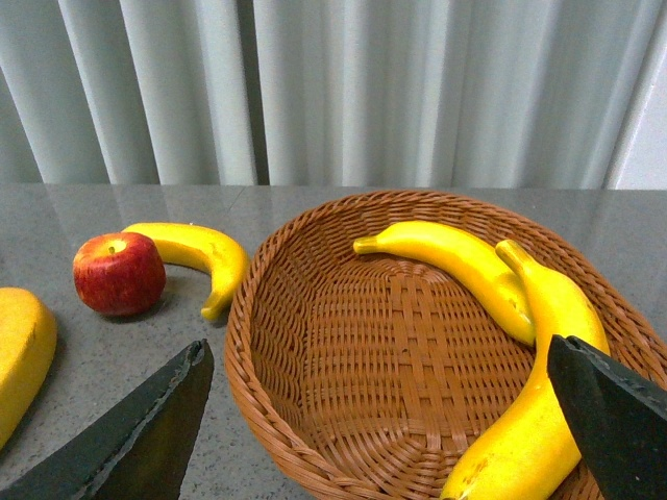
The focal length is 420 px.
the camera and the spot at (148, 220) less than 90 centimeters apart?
Yes
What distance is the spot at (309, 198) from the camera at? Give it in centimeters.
Its depth is about 60.0 centimeters.
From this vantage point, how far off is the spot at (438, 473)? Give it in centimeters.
About 22.3 centimeters.
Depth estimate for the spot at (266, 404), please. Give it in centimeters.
The depth is 19.2 centimeters.
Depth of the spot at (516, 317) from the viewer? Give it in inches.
I'd say 11.9 inches.
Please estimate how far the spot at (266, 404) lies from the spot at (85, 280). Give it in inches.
8.7 inches
